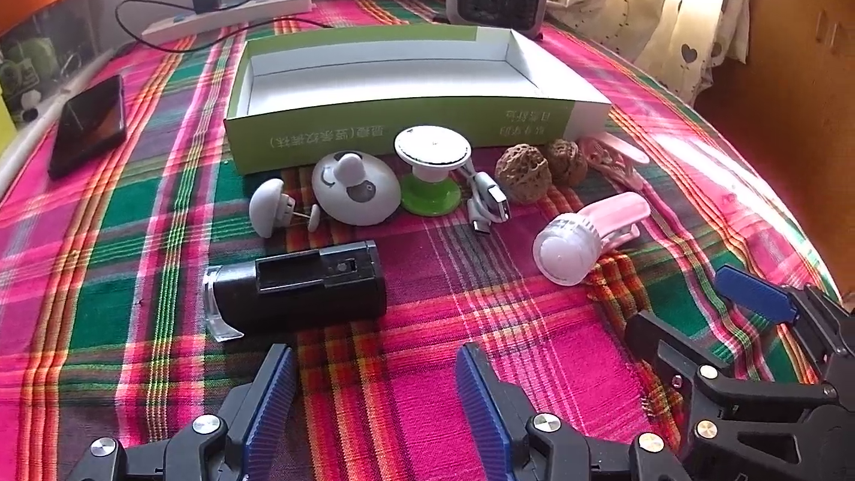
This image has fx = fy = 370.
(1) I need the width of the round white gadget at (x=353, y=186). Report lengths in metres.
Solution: 0.039m.
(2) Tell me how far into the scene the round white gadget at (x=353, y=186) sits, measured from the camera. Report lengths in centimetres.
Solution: 15.8cm.
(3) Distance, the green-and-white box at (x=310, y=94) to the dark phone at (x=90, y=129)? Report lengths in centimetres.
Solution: 19.3cm.
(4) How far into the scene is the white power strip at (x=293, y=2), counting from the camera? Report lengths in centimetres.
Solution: 42.2cm.
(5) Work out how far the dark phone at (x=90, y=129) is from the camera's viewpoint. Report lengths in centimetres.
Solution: 22.9cm.
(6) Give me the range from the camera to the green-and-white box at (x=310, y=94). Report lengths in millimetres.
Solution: 251mm.
